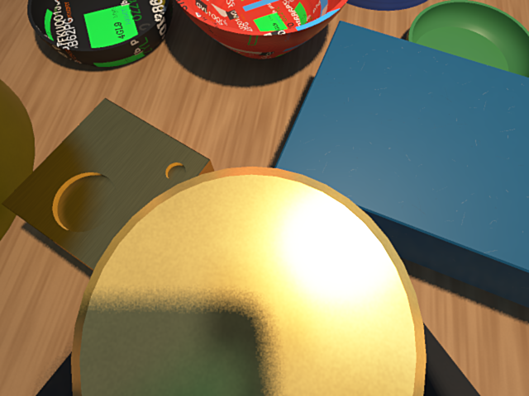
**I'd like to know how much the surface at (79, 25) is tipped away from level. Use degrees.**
0

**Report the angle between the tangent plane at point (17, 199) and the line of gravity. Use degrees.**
90

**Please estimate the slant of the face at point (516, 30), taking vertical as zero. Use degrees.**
7

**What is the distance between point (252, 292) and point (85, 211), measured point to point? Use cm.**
12

